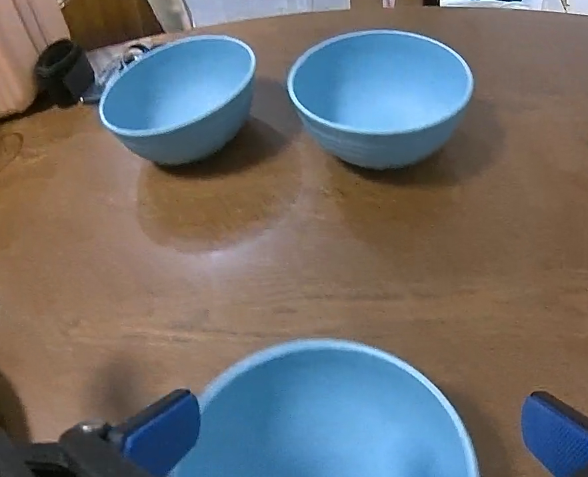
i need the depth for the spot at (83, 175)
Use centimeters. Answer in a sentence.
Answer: The spot at (83, 175) is at a depth of 48 centimeters.
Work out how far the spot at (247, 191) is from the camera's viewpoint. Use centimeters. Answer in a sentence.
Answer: The spot at (247, 191) appears at a camera distance of 43 centimeters.
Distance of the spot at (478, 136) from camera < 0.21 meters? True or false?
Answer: False.
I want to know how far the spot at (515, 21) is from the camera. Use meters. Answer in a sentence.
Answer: The depth of the spot at (515, 21) is 0.55 meters.
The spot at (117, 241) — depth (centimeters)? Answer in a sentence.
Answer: The range from the camera to the spot at (117, 241) is 42 centimeters.
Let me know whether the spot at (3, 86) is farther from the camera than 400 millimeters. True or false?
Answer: True.
